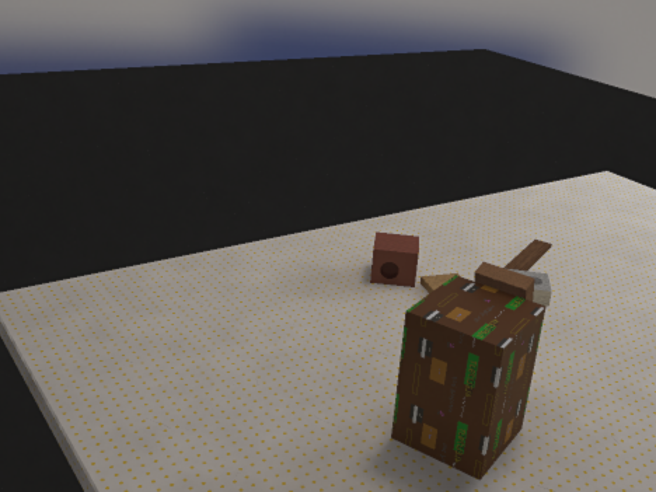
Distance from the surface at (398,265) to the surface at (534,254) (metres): 0.251
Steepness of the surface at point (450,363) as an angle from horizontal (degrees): 90
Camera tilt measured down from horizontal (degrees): 25
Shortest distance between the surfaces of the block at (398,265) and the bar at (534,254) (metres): 0.130
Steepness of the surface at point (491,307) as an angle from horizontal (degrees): 0
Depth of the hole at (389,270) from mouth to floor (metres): 0.014
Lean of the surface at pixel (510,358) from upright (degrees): 0
